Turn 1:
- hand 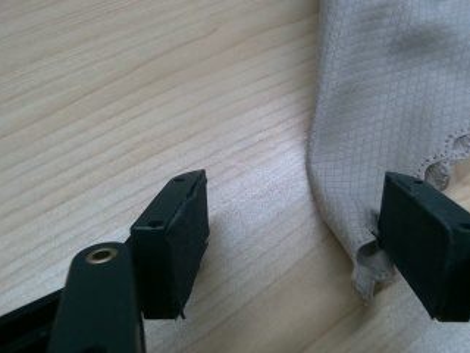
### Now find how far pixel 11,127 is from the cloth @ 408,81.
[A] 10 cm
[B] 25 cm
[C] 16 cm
[C]

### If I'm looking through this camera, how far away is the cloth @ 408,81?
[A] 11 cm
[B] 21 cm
[A]

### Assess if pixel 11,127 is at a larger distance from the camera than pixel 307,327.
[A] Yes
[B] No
[A]

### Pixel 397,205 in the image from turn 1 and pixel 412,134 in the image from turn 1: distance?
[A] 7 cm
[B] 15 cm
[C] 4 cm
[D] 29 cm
[C]

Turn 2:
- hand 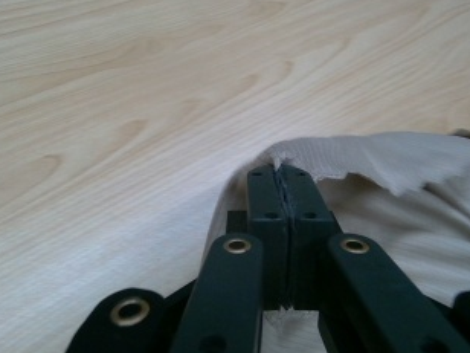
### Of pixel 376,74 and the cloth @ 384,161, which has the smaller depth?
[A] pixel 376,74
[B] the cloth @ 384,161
[B]

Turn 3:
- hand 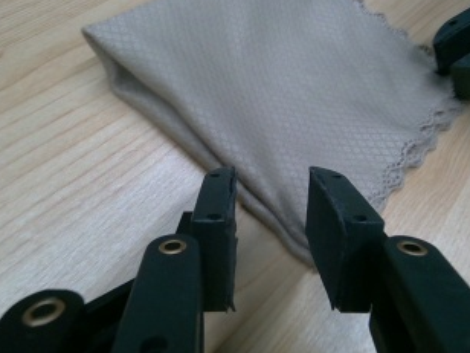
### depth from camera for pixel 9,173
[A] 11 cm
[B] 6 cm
[A]

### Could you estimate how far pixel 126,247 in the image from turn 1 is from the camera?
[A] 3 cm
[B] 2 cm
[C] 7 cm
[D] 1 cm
[C]

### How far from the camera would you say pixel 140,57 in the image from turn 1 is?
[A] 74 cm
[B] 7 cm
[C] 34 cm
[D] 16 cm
[D]

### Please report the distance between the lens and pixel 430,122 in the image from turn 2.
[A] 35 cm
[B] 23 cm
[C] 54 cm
[B]

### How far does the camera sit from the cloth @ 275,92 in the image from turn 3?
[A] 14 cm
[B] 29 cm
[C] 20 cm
[A]

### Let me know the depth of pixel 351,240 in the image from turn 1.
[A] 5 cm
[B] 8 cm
[B]

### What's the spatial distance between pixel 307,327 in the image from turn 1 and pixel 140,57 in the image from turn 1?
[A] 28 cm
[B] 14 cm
[B]

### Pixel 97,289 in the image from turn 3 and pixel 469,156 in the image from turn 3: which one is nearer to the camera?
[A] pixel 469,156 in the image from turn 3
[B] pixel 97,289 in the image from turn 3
[B]

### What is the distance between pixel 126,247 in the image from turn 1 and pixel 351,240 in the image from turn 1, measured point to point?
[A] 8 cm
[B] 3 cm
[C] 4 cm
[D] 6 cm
[D]

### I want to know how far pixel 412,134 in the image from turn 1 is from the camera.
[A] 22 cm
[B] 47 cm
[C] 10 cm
[C]

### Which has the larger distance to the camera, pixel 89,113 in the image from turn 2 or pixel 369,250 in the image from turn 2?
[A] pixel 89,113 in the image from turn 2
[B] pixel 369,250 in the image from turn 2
[A]

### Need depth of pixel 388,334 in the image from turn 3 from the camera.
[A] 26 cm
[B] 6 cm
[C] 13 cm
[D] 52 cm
[B]

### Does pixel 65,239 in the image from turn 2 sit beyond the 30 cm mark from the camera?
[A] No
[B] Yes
[A]

